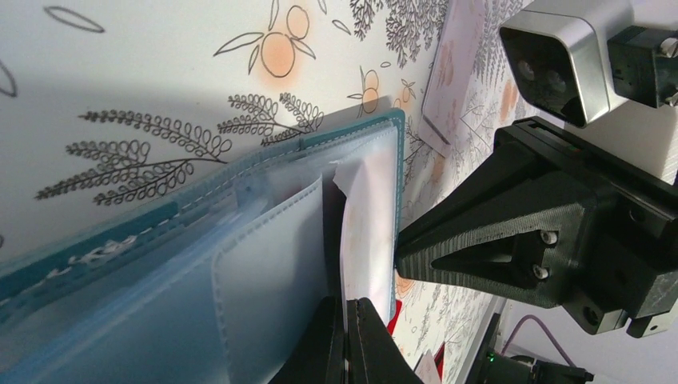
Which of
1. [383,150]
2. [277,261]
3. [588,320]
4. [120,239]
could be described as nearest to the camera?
[120,239]

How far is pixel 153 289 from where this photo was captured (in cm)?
6.7

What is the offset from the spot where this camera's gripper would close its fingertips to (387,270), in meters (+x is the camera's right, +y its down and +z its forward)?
(0.018, -0.001, 0.052)

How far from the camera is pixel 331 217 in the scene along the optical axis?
0.356 feet

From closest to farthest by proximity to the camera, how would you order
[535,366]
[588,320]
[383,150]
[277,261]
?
[277,261] < [383,150] < [588,320] < [535,366]

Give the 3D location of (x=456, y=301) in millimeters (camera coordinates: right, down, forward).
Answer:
(109, 103, 322)

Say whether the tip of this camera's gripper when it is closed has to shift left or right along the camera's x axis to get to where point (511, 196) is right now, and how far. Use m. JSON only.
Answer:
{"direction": "right", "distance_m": 0.070}

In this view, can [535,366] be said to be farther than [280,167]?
Yes

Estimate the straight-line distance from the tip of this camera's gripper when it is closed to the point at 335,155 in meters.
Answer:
0.046

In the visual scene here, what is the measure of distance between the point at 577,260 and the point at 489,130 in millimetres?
171

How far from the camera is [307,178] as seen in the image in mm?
98

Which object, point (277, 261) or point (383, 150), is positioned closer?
point (277, 261)

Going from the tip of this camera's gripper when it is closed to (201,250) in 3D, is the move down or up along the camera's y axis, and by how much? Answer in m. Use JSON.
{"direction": "up", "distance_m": 0.021}

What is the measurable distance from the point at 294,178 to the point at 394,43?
0.239ft

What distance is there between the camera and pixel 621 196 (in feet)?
0.441

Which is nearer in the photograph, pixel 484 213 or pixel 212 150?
pixel 212 150

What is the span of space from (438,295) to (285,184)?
0.683 ft

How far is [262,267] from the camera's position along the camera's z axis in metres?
0.087

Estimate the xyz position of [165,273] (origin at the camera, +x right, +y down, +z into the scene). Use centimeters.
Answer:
(-3.5, 1.6, 6.9)

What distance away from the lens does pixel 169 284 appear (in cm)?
6.9

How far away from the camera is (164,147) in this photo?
6.6cm

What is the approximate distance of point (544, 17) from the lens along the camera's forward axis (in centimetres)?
12.4

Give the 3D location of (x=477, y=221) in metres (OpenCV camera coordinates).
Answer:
(0.058, 0.013, 0.146)

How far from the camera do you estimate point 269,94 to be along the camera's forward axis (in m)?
0.085

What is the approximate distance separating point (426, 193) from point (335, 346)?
139mm

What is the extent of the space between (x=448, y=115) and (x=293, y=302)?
13.8 cm
